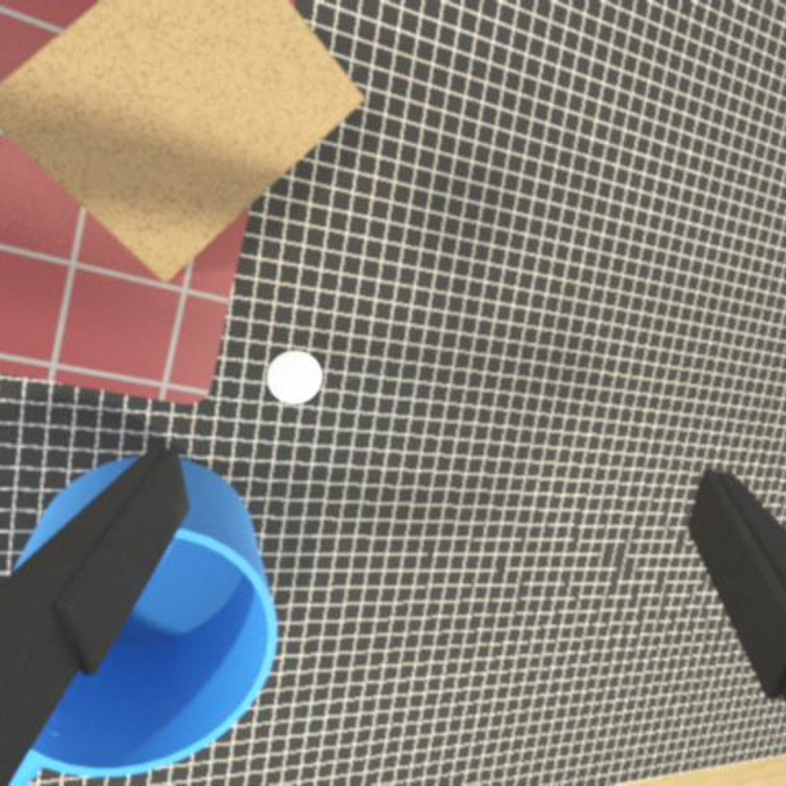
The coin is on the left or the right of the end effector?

left

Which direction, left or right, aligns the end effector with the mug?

left

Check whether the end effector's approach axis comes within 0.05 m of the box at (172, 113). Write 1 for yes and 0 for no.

0

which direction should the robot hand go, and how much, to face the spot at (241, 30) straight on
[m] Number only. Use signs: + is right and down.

-0.063, -0.078

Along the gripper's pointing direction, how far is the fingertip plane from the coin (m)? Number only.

0.160

